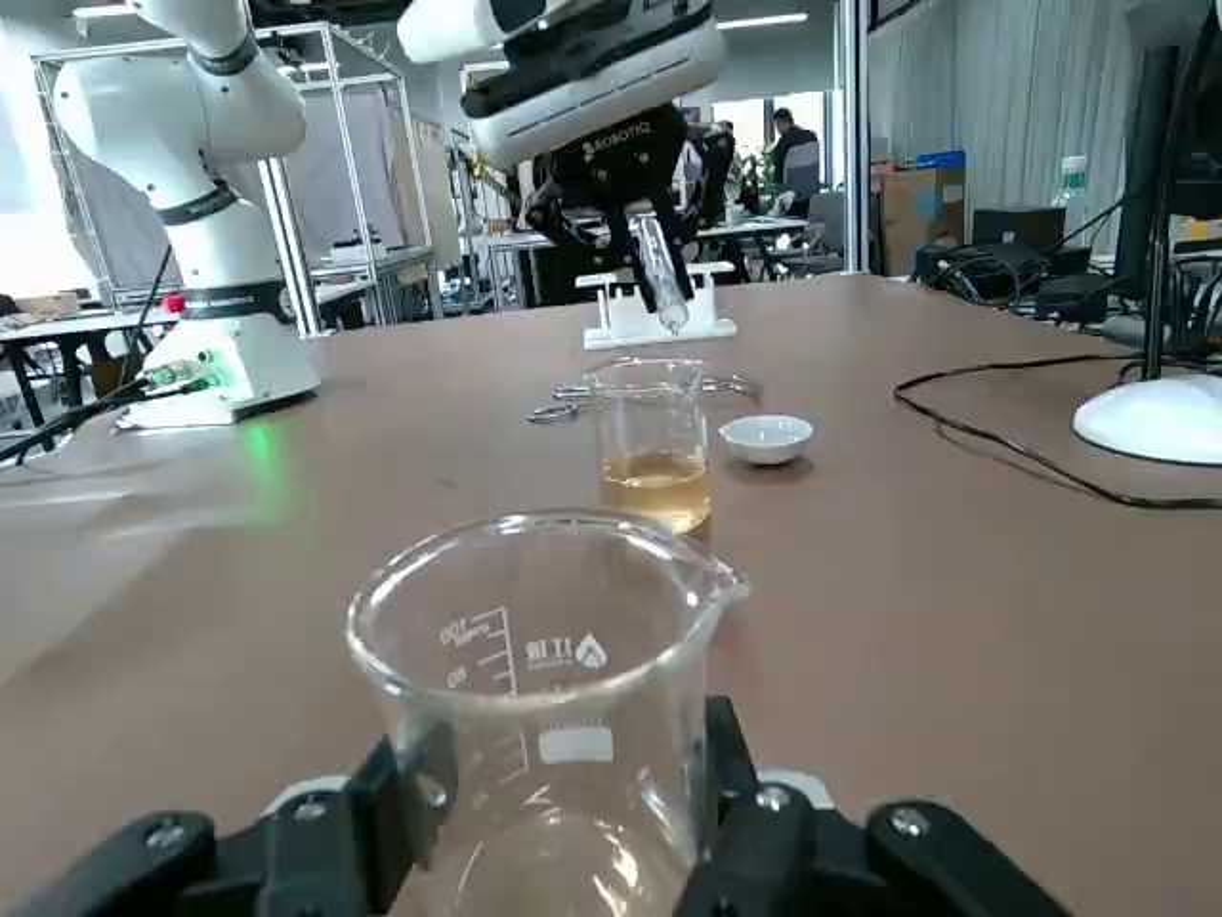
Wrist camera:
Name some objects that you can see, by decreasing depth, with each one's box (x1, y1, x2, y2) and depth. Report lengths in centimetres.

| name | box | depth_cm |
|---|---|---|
| black box | [972, 206, 1065, 252] | 127.3 |
| white plastic stand | [577, 262, 737, 350] | 107.3 |
| metal tongs | [527, 374, 762, 424] | 80.2 |
| white ceramic dish | [720, 415, 813, 466] | 55.0 |
| white plastic stand | [1073, 374, 1222, 466] | 49.7 |

